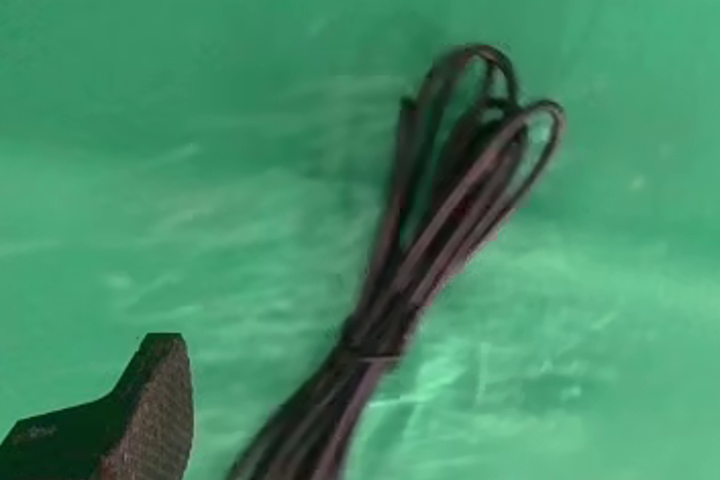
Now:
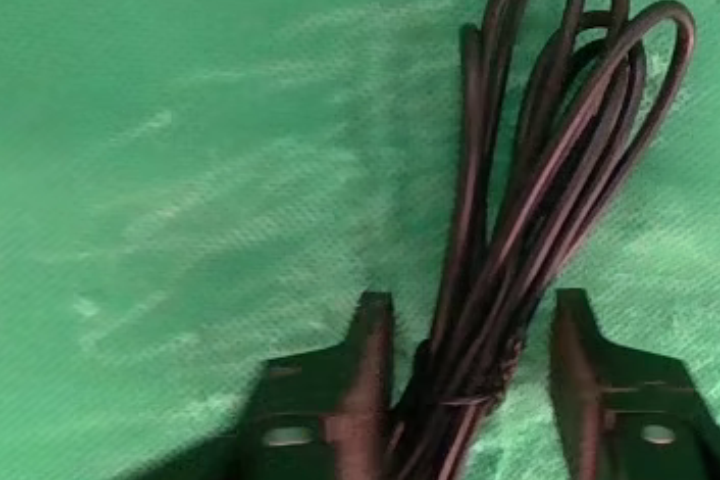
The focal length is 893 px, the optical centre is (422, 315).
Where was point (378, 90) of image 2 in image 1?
[341, 139]
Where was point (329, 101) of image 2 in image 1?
[308, 143]
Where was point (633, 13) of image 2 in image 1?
[521, 103]
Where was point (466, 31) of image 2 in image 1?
[404, 102]
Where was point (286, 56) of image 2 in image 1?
[280, 109]
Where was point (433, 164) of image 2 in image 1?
[380, 193]
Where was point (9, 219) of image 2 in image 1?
[67, 213]
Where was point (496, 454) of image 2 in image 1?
[412, 406]
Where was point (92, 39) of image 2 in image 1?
[140, 88]
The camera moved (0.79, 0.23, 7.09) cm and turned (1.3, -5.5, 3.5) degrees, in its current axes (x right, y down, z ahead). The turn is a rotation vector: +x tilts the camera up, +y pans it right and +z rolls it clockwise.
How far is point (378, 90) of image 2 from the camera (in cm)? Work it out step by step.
Match in image 1: (341, 139)
Lens distortion: small
Corrected for the turn = (341, 139) rotated by (-1.3, 5.5, -3.5) degrees = (417, 163)
Disparity in y = 163 - 90 = 73 px
Pixels from centre = 163 - 315 = -152 px
Depth = (focal length × move down - pixels from centre × move ahead) / disparity = (893 × 0.23 - (-152) × 7.09) / 73 = (205.39 - (-1077.68)) / 73 = 1283.07 / 73 = 17.6 cm
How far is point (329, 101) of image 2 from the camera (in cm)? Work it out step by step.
Match in image 1: (308, 143)
Lens distortion: small
Corrected for the turn = (308, 143) rotated by (-1.3, 5.5, -3.5) degrees = (385, 170)
Disparity in y = 170 - 101 = 69 px
Pixels from centre = 170 - 315 = -145 px
Depth = (focal length × move down - pixels from centre × move ahead) / disparity = (893 × 0.23 - (-145) × 7.09) / 69 = (205.39 - (-1028.05)) / 69 = 1233.44 / 69 = 17.9 cm
